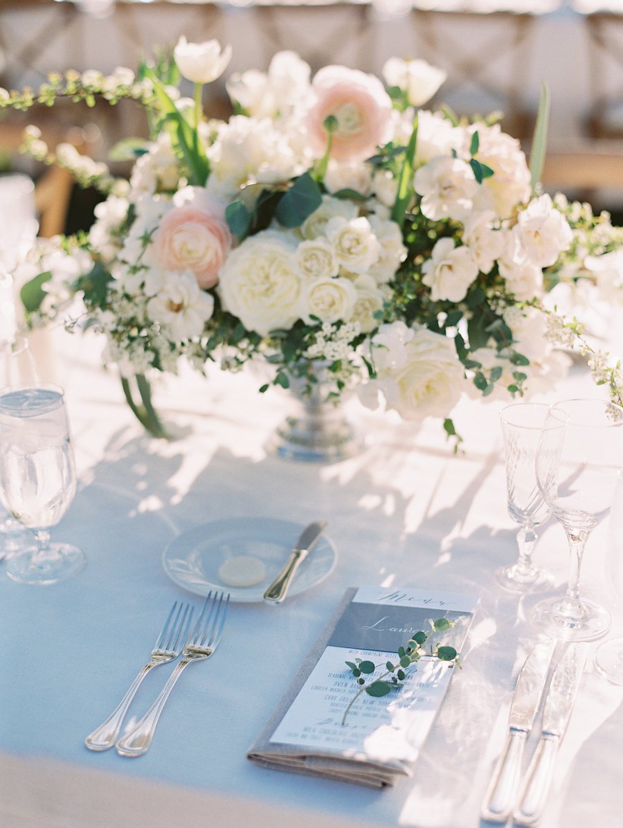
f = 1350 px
the menu card width across (cm): 10
the gray linen napkin width across (cm): 11
the small white plate long side (cm): 16
closest to lens, the menu card or the crystal wine glass at (524, 493): menu card
